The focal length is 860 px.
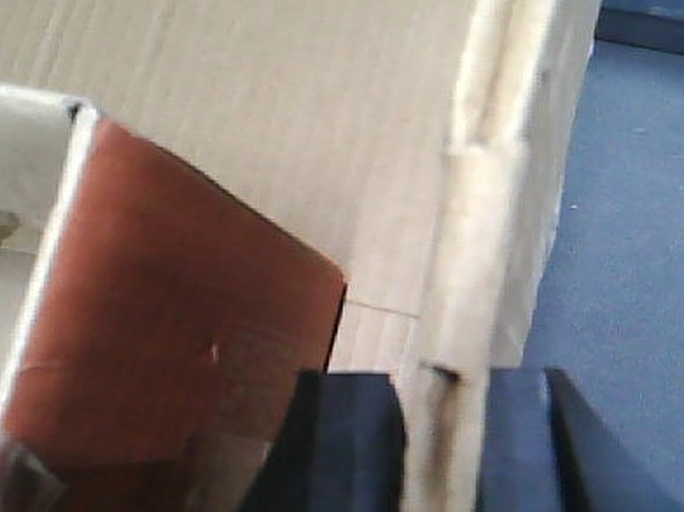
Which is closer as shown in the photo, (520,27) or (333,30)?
(520,27)

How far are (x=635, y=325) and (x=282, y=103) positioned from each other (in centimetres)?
38.6

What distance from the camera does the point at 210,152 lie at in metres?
0.307

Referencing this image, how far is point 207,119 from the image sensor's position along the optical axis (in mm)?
310

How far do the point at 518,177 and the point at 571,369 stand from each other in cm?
51.5

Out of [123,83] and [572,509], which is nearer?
[572,509]

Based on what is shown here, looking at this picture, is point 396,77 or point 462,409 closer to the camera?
point 462,409

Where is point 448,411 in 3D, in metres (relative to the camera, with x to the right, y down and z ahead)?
(0.012, 0.017, 0.097)

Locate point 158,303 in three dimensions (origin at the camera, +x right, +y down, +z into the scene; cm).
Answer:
(-3.3, 0.8, 16.1)

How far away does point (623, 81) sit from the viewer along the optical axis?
766 millimetres

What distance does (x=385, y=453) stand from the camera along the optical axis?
9.4 centimetres

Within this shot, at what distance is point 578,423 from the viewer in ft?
0.307

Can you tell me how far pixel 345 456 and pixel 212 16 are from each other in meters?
0.256

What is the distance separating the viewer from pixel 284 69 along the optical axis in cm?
30.9

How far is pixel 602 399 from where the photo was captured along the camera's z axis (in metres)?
0.574

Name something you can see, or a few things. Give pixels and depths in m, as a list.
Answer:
- brown cardboard box [541, 67]: 0.101 m
- red-brown printed carton [165, 348]: 0.167 m

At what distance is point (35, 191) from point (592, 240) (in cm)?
52.0

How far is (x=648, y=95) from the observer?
75.0 cm
